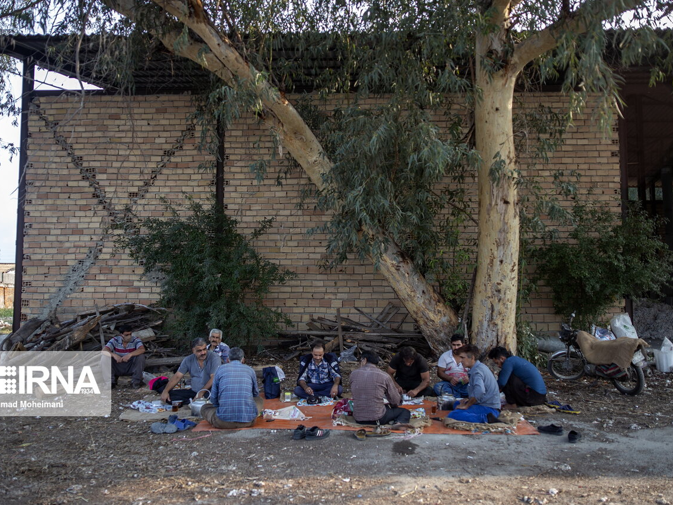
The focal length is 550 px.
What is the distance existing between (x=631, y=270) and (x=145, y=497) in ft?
28.4

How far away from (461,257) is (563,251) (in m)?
1.86

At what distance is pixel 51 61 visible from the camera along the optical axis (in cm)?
1119

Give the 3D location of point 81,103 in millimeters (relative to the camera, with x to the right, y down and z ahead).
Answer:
(-3489, -2036, 7518)

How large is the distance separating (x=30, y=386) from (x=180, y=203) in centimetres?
421

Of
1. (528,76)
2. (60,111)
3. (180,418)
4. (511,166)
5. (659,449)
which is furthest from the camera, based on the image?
(60,111)

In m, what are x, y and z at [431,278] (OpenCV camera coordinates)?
(1.60, 0.44, 9.27)

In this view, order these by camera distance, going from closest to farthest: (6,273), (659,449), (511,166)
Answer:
(659,449) → (511,166) → (6,273)

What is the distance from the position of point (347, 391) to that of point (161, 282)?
4.69 m

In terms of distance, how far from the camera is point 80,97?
10.9 meters

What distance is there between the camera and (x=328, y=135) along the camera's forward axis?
9.09 metres

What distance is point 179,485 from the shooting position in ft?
14.6

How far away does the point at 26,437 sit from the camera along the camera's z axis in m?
5.99

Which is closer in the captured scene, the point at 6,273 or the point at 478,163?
the point at 478,163

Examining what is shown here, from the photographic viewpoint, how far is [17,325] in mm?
10836

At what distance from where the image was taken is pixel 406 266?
331 inches

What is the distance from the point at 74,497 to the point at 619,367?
6.90m

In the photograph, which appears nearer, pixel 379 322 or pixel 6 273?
pixel 379 322

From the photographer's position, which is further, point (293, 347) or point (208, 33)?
point (293, 347)

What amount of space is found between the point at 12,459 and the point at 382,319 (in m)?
6.68

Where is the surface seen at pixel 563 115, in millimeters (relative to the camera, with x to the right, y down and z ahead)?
(3875, -2347, 9405)

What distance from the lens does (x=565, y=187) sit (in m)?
7.95

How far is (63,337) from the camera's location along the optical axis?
9.83 meters
